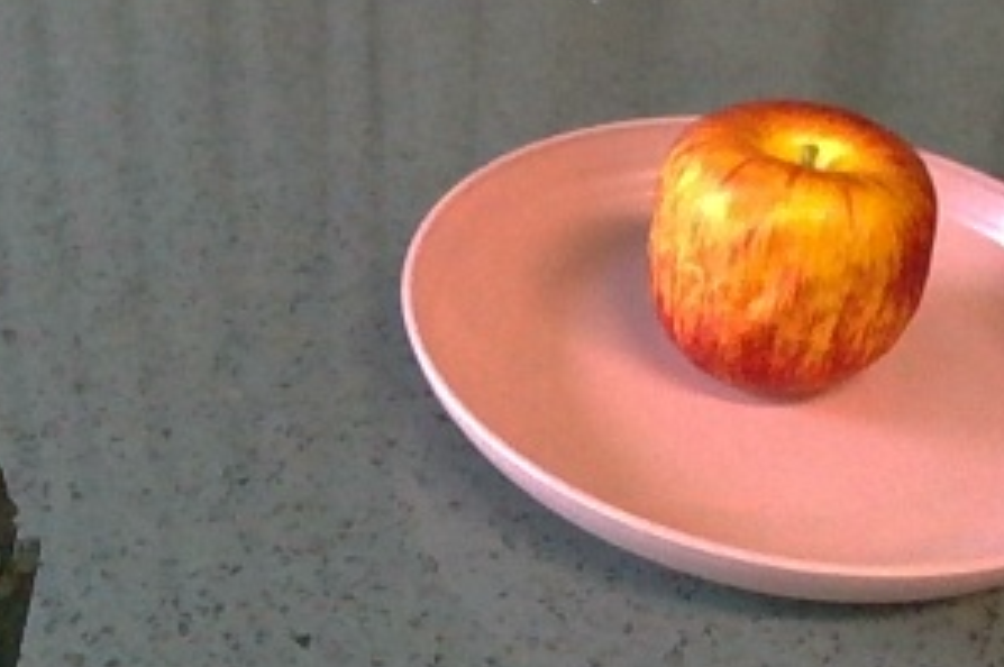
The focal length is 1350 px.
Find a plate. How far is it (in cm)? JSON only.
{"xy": [992, 446], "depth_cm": 32.6}
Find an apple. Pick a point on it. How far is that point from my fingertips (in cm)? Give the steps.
Where the fingertips would meet: pixel (551, 471), depth ≈ 10.2 cm
Apple: pixel (790, 244), depth ≈ 30.6 cm
Ahead = object depth - fingertip depth = 30.6 - 10.2 = 20.4 cm
Right of the fingertips ≈ 7.2 cm
Down from the fingertips ≈ -0.9 cm
Straight-line distance = sqrt(ahead^2 + right^2 + down^2) = sqrt(20.4^2 + 7.2^2 + (-0.9)^2) = 21.7 cm
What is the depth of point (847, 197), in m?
0.307
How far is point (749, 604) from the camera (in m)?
0.287
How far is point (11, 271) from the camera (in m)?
0.396
